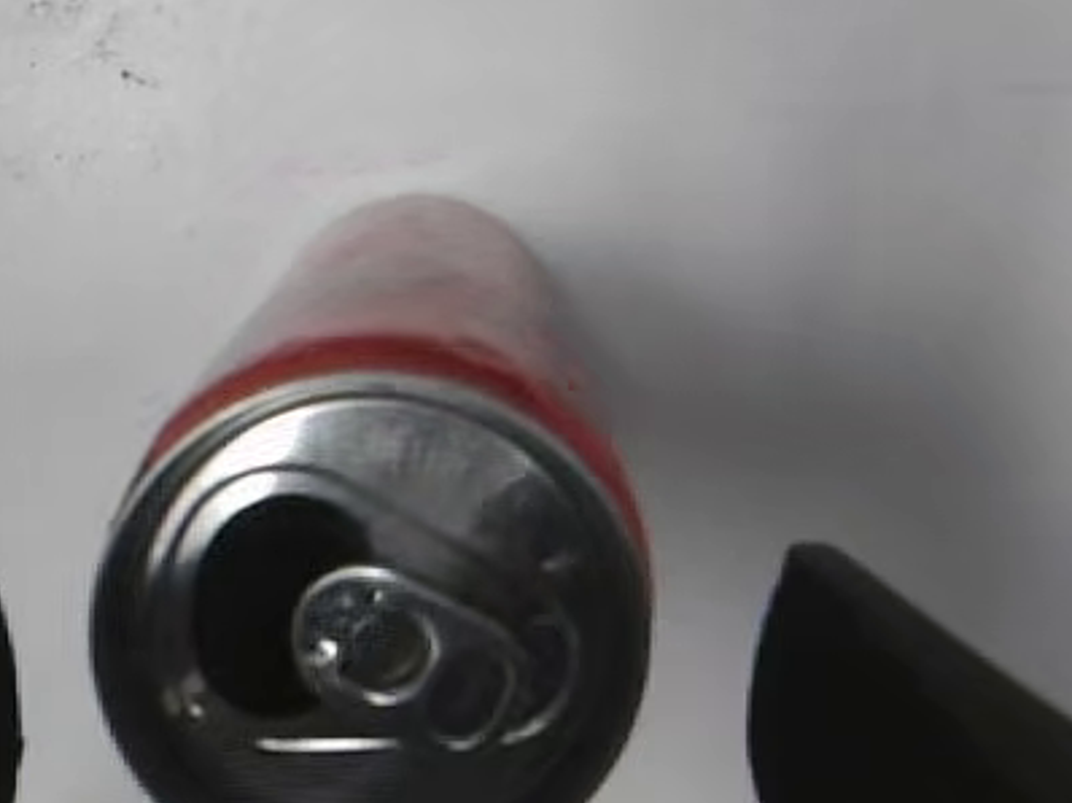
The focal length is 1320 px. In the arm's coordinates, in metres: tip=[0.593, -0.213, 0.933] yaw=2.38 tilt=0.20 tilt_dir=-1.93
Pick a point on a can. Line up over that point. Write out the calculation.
Can: at (375, 650)
Going straight down, the gripper lands at: (392, 638)
Error right in the picture ~ -0.001 m
Error up in the picture ~ -0.001 m
Picture right, in the arm's axes = (cos(yaw), sin(yaw)) = (cos(2.38), sin(2.38)) = (-0.724, 0.690)
Picture up, in the arm's axes = (-sin(yaw), cos(yaw)) = (-0.690, -0.724)
Move = error right * picture right + error up * picture up = -0.001 * (-0.724, 0.690) + (-0.001) * (-0.690, -0.724) = (0.001, 0.000) m
Goal = tip + move = (0.593, -0.213) + (0.001, 0.000) = (0.594, -0.213) m
Length of the move = sqrt(0.001**2 + 0.000**2) = 0.001 m
Already lined up (within 0.02 m)? 0.001 < 0.02, so yes
